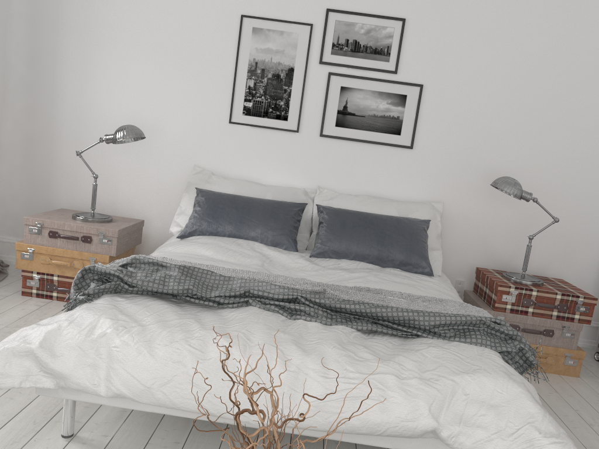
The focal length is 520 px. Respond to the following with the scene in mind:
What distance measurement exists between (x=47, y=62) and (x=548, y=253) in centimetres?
418

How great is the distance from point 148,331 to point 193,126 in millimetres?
2401

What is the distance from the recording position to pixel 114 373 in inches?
73.2

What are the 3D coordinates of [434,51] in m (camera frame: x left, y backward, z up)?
(-1.01, -3.88, 1.30)

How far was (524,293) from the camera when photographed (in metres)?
3.39

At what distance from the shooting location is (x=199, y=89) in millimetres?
4007

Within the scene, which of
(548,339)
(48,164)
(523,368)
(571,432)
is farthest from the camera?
(48,164)

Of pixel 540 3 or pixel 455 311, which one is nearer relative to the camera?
pixel 455 311

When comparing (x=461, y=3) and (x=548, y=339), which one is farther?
(x=461, y=3)

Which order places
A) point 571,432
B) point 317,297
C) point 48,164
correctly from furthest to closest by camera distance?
point 48,164 → point 571,432 → point 317,297

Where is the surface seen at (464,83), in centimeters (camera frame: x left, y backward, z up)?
(-125, -391, 106)

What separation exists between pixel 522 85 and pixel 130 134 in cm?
287

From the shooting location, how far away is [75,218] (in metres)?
3.59

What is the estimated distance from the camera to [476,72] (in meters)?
3.89

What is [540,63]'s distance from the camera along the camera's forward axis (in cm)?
386

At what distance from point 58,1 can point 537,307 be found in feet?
13.5

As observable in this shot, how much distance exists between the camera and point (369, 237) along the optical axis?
3453 mm

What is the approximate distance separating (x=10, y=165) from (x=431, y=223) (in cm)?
334

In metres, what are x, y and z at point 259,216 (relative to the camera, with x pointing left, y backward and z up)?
(0.27, -3.51, 0.06)

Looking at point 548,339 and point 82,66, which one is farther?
point 82,66

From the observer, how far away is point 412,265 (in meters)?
3.42

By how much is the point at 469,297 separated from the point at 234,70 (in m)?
2.45

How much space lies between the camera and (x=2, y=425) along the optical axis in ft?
6.84
